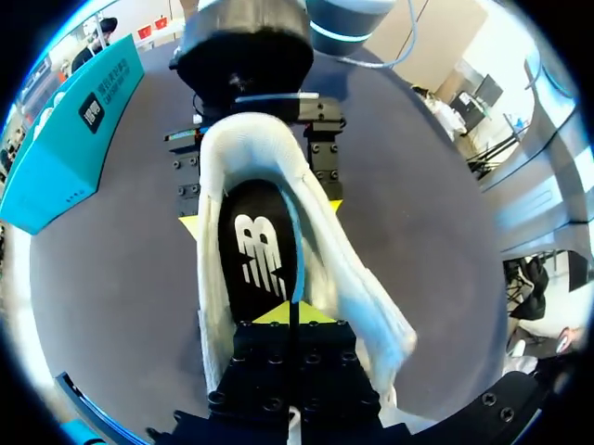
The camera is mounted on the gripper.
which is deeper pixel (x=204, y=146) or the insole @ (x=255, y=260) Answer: The insole @ (x=255, y=260)
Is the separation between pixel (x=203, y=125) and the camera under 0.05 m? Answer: No
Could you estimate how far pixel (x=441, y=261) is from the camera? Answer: ~19.6 cm
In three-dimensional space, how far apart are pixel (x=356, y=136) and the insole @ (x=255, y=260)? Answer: ~21.5 cm
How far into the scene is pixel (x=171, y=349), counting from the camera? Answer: ~13.2 cm
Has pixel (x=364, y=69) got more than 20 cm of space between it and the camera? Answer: Yes
